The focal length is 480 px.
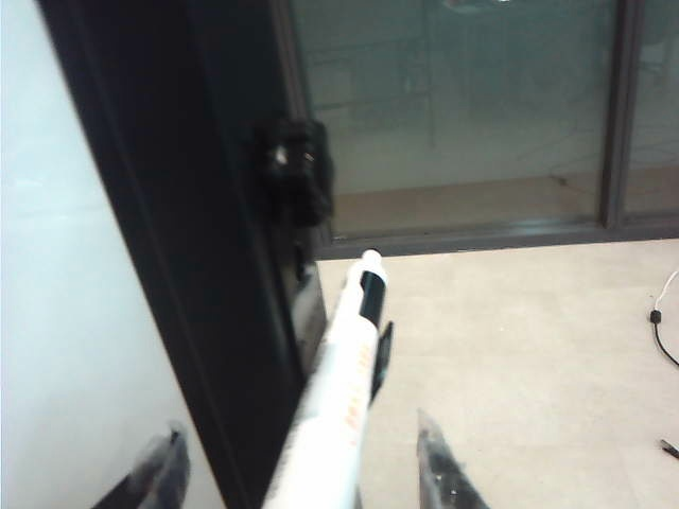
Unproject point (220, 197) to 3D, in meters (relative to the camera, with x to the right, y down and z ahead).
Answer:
(-0.022, -0.010, 0.086)

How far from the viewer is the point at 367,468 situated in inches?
42.65

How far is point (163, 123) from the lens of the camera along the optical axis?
8.0 centimetres

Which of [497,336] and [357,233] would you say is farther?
[357,233]

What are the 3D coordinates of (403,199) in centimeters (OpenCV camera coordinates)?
(22.0, -20.1, 182.3)

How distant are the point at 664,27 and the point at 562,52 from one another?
0.294 metres

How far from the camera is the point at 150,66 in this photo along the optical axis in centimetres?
7.5

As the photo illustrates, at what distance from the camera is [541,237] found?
180.4 cm

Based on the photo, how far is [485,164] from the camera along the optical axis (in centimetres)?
172.7

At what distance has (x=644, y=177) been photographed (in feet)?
5.501

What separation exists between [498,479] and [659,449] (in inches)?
13.62

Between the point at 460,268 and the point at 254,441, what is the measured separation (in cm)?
170.9

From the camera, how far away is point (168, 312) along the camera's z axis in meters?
0.107

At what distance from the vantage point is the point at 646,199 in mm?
1714

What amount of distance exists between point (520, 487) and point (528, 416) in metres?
0.196

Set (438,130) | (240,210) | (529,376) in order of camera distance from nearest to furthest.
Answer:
(240,210)
(529,376)
(438,130)

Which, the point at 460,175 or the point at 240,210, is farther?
the point at 460,175

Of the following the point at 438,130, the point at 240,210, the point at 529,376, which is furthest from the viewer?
the point at 438,130

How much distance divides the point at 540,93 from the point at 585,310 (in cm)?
71.4

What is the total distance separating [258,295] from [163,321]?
0.100 feet

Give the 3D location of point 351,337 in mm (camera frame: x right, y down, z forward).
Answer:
(2, 21, 120)

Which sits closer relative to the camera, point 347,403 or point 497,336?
point 347,403

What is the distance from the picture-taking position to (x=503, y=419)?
45.03 inches
